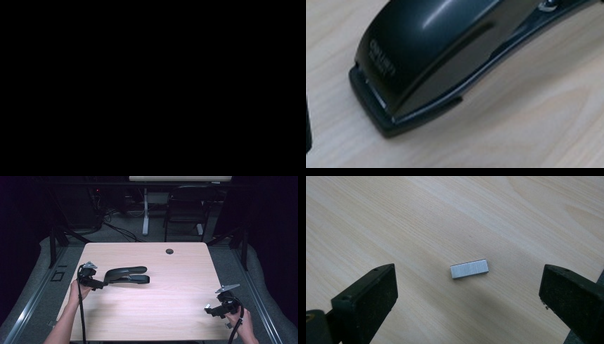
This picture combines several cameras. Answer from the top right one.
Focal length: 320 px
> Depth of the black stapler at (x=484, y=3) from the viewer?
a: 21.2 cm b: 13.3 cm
b
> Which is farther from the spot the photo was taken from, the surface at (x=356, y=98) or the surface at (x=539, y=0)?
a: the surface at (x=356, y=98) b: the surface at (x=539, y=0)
a
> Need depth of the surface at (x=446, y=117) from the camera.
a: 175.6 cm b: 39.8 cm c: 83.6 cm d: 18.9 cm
d
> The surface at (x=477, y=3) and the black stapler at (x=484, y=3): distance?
0.3 cm
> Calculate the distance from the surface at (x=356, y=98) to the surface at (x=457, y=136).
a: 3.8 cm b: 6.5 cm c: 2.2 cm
b
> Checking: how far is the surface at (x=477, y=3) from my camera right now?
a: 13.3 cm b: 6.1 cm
a
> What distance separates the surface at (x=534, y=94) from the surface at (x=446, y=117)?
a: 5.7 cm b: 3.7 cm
a
